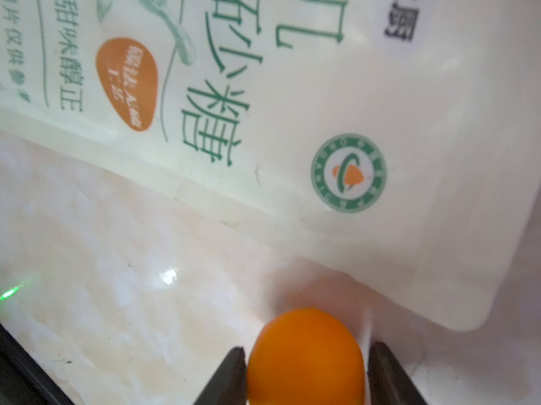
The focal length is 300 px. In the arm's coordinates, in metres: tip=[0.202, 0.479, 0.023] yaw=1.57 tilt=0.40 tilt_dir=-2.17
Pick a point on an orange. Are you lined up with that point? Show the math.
Orange: at (305, 365)
Spot straight below the gripper: (304, 361)
Offset right in the image ≈ 0.005 m
Offset up in the image ≈ 0.010 m
Image right, in the arm's axes = (cos(yaw), sin(yaw)) = (cos(1.57), sin(1.57)) = (0.001, 1.000)
Image up, in the arm's axes = (-sin(yaw), cos(yaw)) = (-1.000, 0.001)
Move = offset right * image right + offset up * image up = 0.005 * (0.001, 1.000) + 0.010 * (-1.000, 0.001) = (-0.010, 0.005) m
New position = tip + move = (0.202, 0.479) + (-0.010, 0.005) = (0.192, 0.484) m
Distance to move = sqrt((-0.010)^2 + 0.005^2) = 0.011 m
Lined up (within 0.02 m)? 0.011 < 0.02, so yes
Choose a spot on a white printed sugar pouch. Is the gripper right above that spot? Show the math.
White printed sugar pouch: at (335, 85)
Spot straight below the gripper: (304, 361)
Offset right in the image ≈ 0.009 m
Offset up in the image ≈ 0.077 m
Image right, in the arm's axes = (cos(yaw), sin(yaw)) = (cos(1.57), sin(1.57)) = (0.001, 1.000)
Image up, in the arm's axes = (-sin(yaw), cos(yaw)) = (-1.000, 0.001)
Move = offset right * image right + offset up * image up = 0.009 * (0.001, 1.000) + 0.077 * (-1.000, 0.001) = (-0.077, 0.009) m
New position = tip + move = (0.202, 0.479) + (-0.077, 0.009) = (0.125, 0.488) m
Distance to move = sqrt((-0.077)^2 + 0.009^2) = 0.078 m
Lined up (within 0.02 m)? 0.078 >= 0.02, so no
